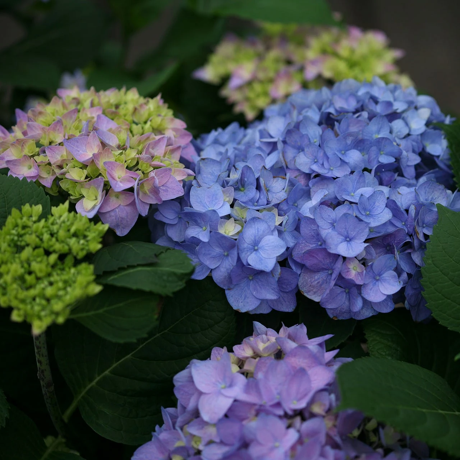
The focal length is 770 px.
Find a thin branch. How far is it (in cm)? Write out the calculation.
Position in the image: (47, 382)
Opposite edges: (37, 336), (60, 435)
Span in pixels = √((60 - 37)² + (435 - 336)²) = 102 px
True span ≈ 5.8 cm
Distance = focal length · true span / span in pixels = 770 · 5.8 / 102 = 43.8 cm
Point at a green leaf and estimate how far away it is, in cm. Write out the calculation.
Position in the image: (141, 364)
Opposite edges: (65, 417), (226, 302)
Span in pixels = √((226 - 65)² + (417 - 302)²) = 198 px
True span ≈ 11.6 cm
Distance = focal length · true span / span in pixels = 770 · 11.6 / 198 = 45.1 cm
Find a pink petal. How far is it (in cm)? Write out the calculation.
Position in the image: (121, 217)
Opposite edges: (104, 223), (137, 209)
Span in pixels = √((137 - 104)² + (223 - 209)²) = 36 px
True span ≈ 2.0 cm
Distance = focal length · true span / span in pixels = 770 · 2.0 / 36 = 42.8 cm
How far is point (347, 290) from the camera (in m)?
0.437
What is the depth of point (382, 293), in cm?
43.1
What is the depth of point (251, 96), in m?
0.662
